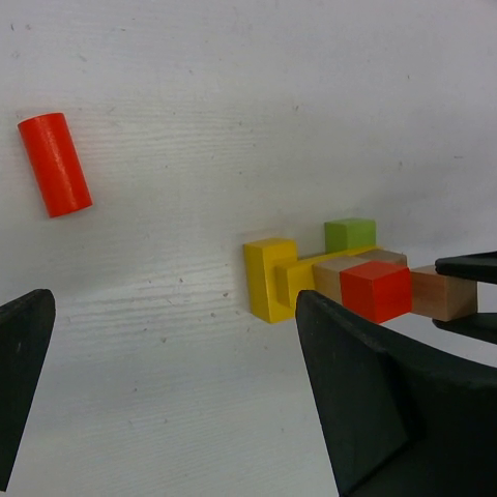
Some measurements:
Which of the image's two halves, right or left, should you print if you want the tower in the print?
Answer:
right
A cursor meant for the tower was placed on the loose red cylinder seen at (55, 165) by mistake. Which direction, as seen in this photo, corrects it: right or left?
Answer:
right
